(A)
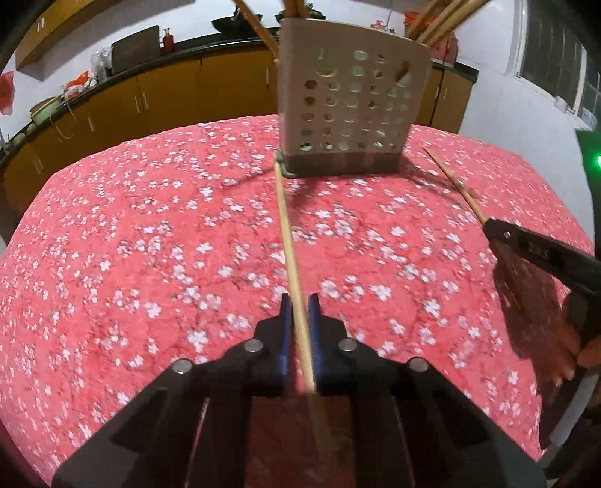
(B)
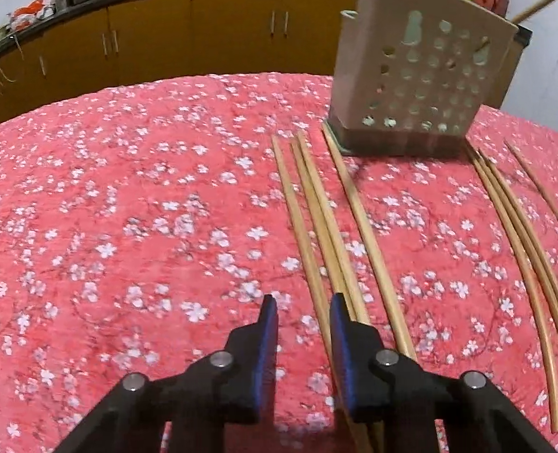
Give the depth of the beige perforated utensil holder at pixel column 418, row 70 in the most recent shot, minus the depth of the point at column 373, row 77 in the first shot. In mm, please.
24 millimetres
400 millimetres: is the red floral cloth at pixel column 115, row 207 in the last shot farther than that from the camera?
no
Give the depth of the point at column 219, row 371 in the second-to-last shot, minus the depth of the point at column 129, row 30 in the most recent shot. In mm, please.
-863 millimetres
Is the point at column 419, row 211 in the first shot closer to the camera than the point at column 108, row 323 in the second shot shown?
no
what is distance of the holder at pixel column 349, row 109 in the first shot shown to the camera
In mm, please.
approx. 164 millimetres
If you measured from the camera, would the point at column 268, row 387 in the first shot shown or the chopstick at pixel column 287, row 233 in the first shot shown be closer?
the point at column 268, row 387 in the first shot shown
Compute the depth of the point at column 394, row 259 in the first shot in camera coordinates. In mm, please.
approx. 153 millimetres
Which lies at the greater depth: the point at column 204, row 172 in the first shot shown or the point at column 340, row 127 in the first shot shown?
the point at column 204, row 172 in the first shot shown
